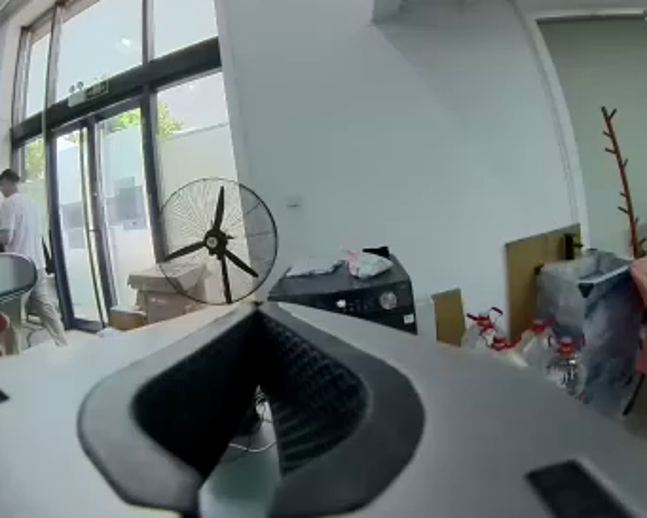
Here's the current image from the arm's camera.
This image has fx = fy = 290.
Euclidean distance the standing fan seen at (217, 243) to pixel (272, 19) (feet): 5.6
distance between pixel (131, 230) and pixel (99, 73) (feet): 6.2
